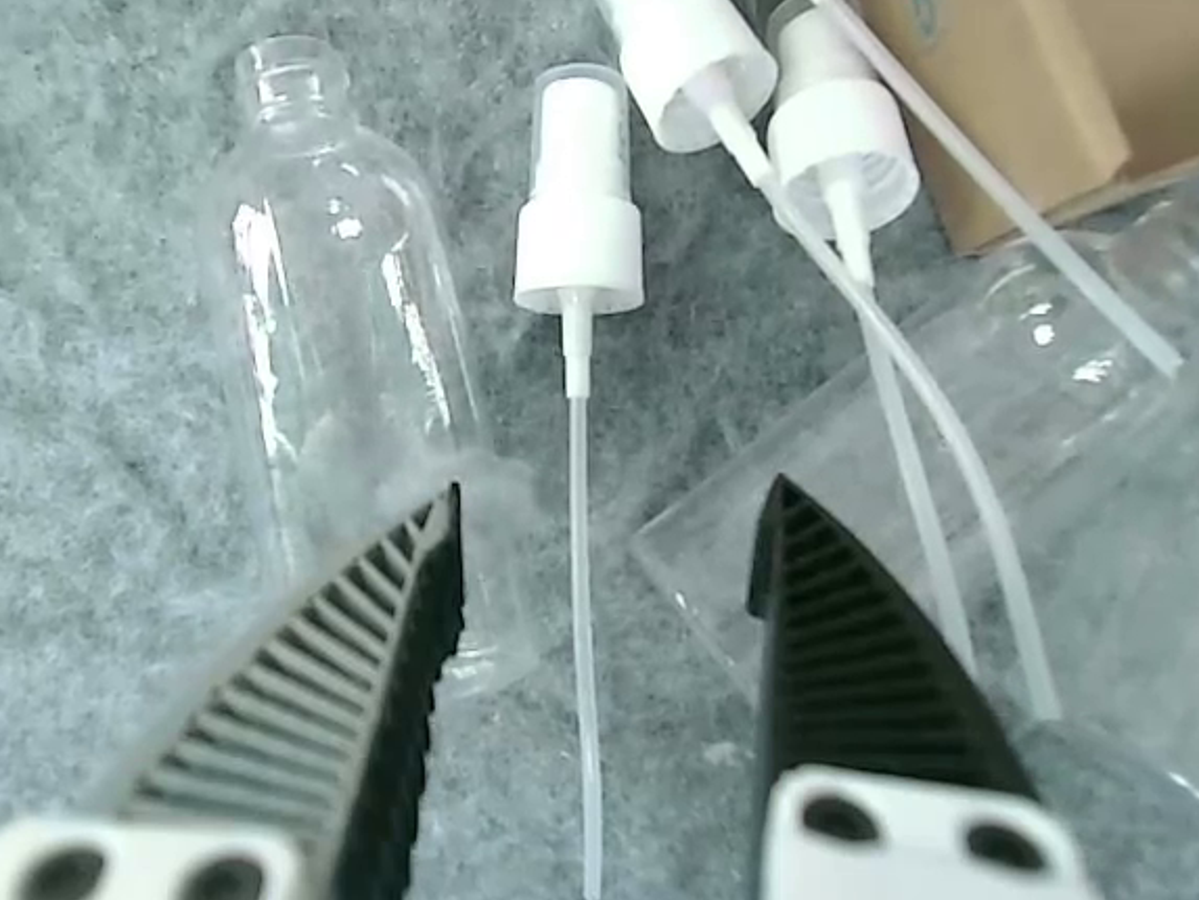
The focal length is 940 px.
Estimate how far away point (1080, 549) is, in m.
0.166
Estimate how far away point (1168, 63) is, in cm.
17.0
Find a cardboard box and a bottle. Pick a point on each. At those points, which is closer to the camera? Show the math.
Cardboard box: pixel (1068, 28), depth ≈ 12.4 cm
Bottle: pixel (333, 302), depth ≈ 17.2 cm
Depths: 12.4 < 17.2
Closer: cardboard box
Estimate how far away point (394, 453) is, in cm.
17.1
